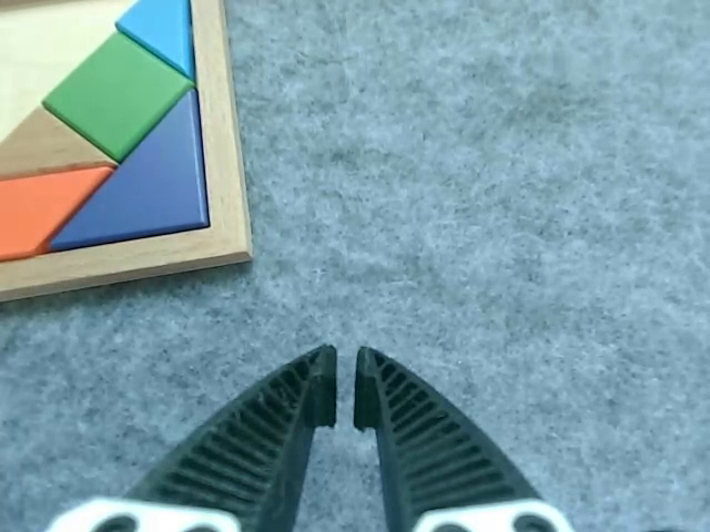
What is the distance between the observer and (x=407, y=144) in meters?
0.168

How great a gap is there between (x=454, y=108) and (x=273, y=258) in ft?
0.262

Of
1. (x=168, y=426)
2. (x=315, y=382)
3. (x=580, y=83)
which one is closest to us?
(x=315, y=382)

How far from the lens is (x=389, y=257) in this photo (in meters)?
0.158

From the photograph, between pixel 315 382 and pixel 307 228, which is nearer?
pixel 315 382

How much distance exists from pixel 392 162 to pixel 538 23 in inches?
2.96

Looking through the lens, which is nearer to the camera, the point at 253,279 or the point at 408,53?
the point at 253,279

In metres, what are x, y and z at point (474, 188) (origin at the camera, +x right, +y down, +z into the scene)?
(0.034, -0.025, 0.163)

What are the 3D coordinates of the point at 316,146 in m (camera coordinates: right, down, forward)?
(-0.018, -0.040, 0.168)

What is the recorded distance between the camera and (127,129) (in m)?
0.161

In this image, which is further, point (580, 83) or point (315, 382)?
point (580, 83)

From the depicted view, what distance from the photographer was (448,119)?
6.69 inches

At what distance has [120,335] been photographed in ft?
0.499

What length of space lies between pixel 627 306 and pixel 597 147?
2.11 inches

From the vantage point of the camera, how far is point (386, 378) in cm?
11.6

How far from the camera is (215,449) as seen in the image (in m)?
0.090

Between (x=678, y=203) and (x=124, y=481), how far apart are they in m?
0.188

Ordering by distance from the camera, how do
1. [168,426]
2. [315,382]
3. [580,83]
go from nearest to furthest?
[315,382] → [168,426] → [580,83]

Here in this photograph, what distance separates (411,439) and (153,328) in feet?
0.310

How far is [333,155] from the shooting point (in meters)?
0.167

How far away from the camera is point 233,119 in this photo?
16.3 cm

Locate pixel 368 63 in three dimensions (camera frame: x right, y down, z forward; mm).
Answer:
(-1, -71, 176)

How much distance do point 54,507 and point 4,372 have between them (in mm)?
42
